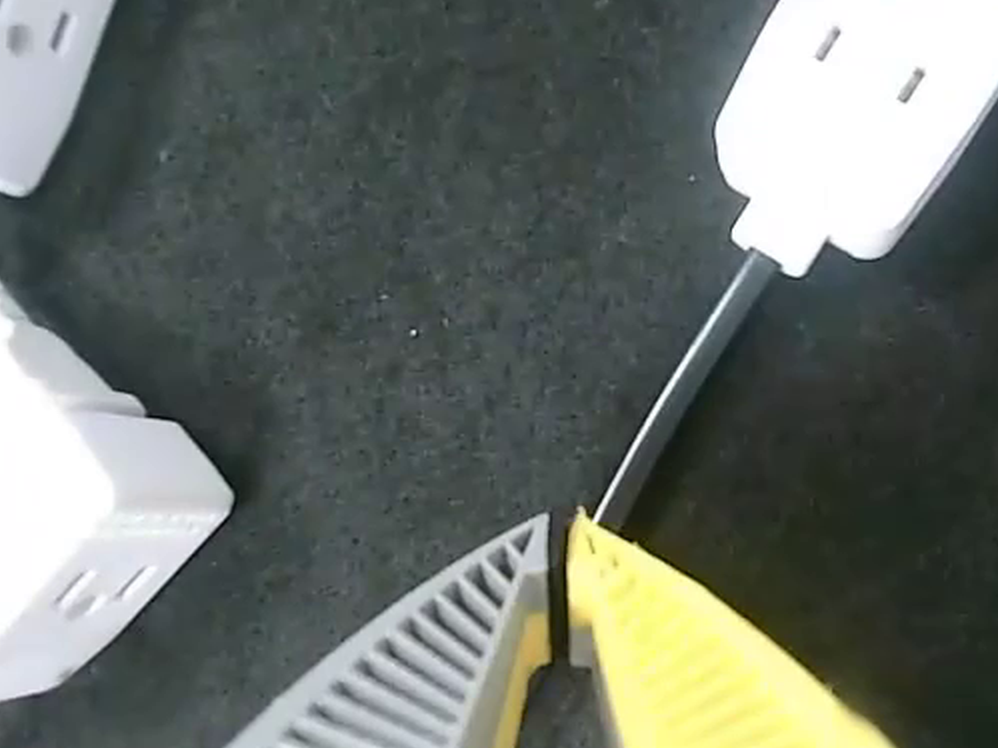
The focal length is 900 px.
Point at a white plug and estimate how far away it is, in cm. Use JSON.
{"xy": [897, 35], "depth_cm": 11.2}
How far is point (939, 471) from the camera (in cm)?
13.0
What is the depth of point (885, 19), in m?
0.11
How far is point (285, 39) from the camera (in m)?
0.16
